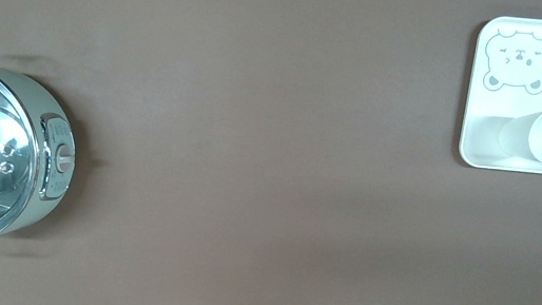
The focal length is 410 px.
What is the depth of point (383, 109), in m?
0.625
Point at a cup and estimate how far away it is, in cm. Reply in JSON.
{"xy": [528, 135], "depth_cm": 54.0}
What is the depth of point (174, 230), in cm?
66.5
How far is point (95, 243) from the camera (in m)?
0.674
